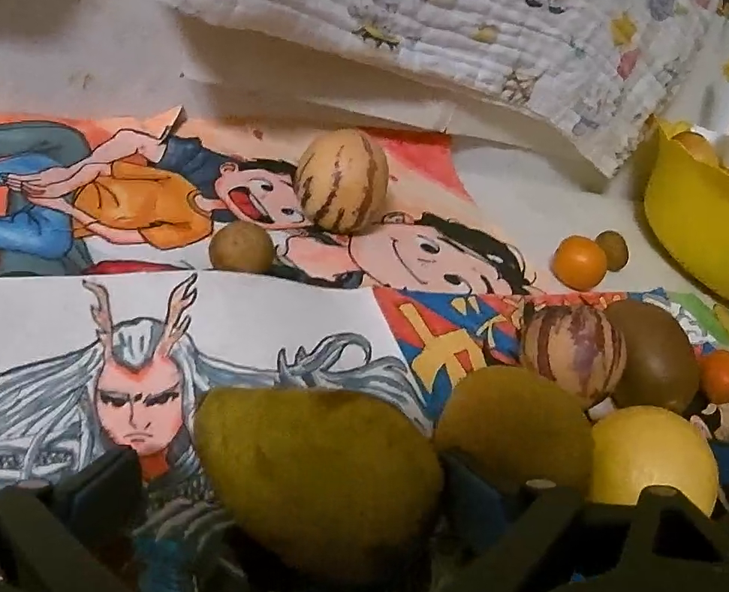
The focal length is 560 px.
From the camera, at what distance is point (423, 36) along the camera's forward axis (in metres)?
0.319

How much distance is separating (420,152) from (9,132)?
0.921ft

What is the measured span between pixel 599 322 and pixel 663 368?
0.169 ft

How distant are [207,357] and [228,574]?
0.279ft

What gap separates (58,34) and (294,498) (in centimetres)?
28.6

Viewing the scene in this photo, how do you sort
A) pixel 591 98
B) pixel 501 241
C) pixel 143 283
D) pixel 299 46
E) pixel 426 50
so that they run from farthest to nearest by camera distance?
pixel 591 98 > pixel 501 241 > pixel 426 50 > pixel 299 46 > pixel 143 283

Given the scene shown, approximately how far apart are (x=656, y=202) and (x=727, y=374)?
20.9 cm

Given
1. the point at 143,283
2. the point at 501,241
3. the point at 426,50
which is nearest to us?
the point at 143,283

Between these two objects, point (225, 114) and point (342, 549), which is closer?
point (342, 549)

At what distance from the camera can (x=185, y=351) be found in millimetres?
197

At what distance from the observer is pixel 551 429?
159 millimetres

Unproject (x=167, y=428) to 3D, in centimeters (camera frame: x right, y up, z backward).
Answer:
(-6.4, -4.3, -17.0)

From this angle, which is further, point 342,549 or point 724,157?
point 724,157

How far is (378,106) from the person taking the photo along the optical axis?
35.6 centimetres

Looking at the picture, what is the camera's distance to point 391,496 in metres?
0.127

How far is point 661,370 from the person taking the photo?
0.238 metres

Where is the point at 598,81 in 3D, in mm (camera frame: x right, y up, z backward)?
(189, 169, -390)

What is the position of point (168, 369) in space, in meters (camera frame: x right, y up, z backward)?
(-0.069, -0.026, -0.188)

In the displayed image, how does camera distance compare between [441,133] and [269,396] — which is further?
[441,133]

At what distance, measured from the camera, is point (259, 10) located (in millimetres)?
236

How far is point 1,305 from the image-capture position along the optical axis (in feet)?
0.580

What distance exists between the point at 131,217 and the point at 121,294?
6.0 cm

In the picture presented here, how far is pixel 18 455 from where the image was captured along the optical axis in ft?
0.450
